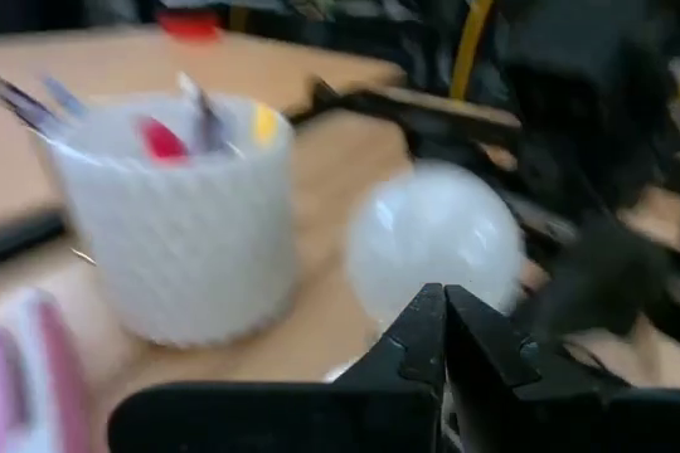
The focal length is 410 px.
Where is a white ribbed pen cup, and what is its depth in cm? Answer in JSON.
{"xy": [185, 228], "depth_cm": 20.0}
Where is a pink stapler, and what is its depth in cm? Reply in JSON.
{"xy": [38, 420], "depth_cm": 17.0}
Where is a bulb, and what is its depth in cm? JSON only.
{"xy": [435, 233], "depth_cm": 13.5}
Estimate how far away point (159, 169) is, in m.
0.181
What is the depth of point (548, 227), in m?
0.186
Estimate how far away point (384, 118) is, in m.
0.642
